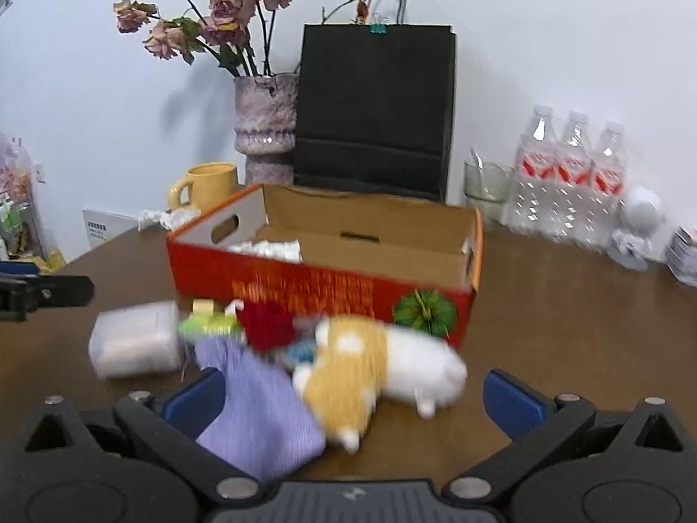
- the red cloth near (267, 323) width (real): 4.4 cm
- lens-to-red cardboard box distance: 53.2 cm
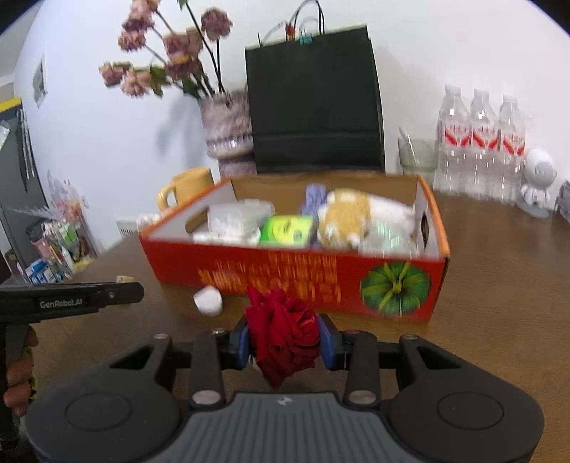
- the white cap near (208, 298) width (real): 2.8 cm
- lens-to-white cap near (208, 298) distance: 26.7 cm
